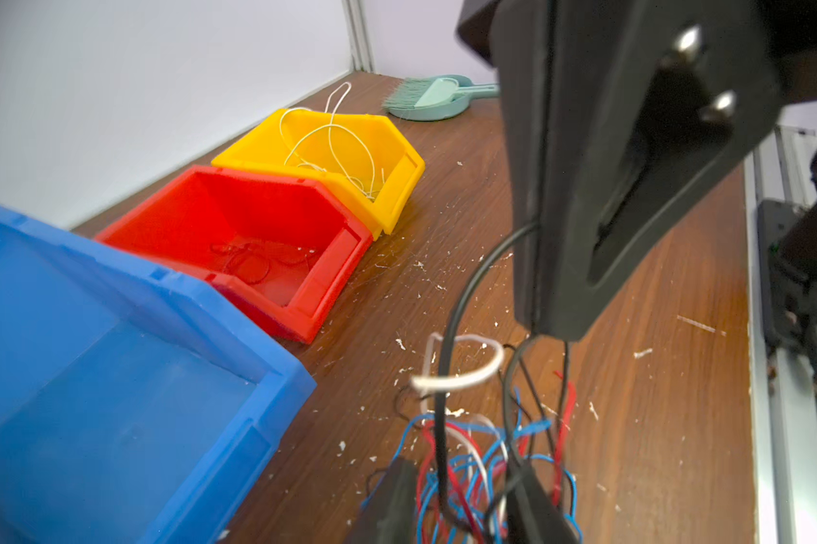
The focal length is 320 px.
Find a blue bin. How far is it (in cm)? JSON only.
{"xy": [146, 396], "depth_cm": 25.3}
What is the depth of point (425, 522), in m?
0.20
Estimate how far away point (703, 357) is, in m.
0.26
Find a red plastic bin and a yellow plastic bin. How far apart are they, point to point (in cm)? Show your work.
Red plastic bin: pixel (262, 235), depth ≈ 36.1 cm
Yellow plastic bin: pixel (259, 153), depth ≈ 36.6 cm
Gap in the image plane ≈ 8.8 cm
Depth gap = 36.6 - 36.1 = 0.5 cm
Straight-line distance = √(gap in the image plane² + depth gap²) = √(8.8² + 0.5²) = 8.8 cm
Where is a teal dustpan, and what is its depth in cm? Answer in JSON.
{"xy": [426, 99], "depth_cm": 54.4}
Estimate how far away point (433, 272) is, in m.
0.33
